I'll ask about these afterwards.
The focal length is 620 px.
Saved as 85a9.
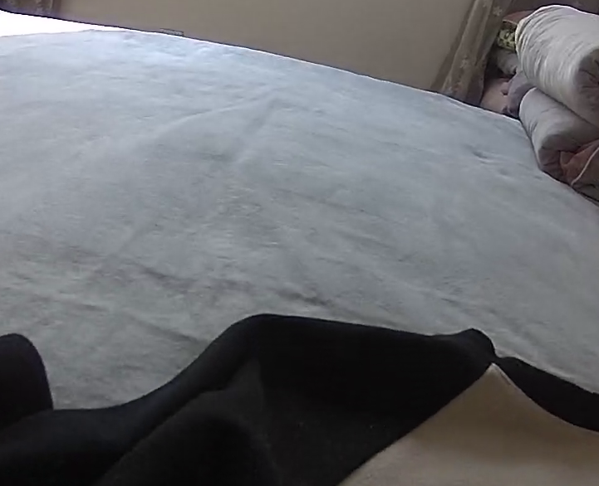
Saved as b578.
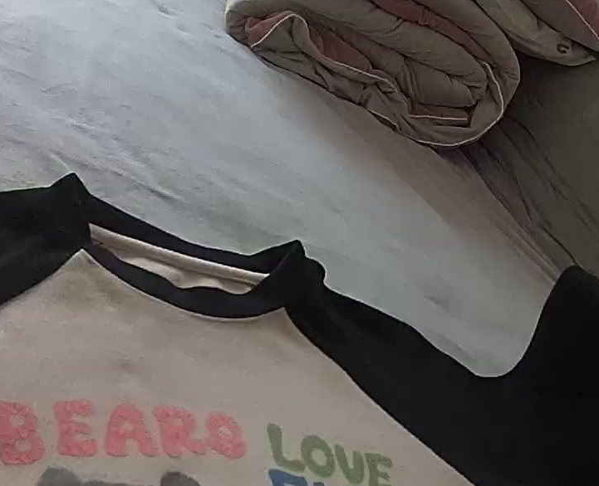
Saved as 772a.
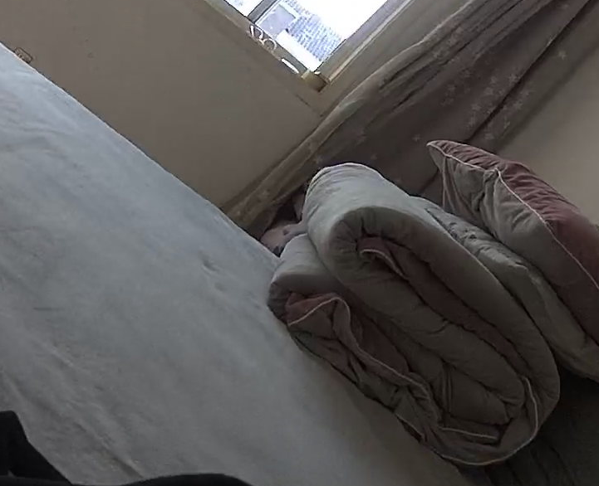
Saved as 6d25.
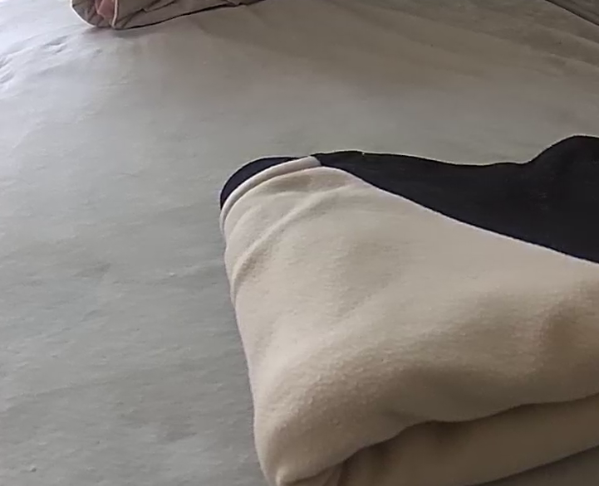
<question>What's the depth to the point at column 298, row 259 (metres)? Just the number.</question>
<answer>0.232</answer>
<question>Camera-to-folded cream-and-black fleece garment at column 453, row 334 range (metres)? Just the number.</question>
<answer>0.182</answer>
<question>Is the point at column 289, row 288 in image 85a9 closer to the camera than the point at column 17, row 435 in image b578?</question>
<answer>no</answer>
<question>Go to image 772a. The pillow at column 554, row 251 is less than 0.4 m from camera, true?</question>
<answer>no</answer>
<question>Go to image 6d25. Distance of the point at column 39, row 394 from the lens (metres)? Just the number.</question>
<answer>0.254</answer>
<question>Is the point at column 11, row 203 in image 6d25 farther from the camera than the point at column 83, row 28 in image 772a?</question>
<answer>no</answer>
